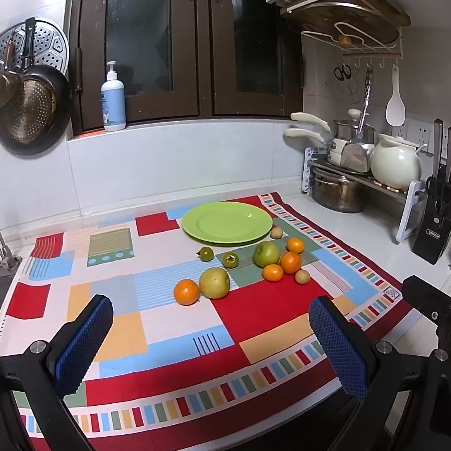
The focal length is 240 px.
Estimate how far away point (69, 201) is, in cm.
54.9
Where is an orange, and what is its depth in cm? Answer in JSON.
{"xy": [186, 291], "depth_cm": 34.7}
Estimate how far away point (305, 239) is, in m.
0.53
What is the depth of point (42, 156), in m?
0.47
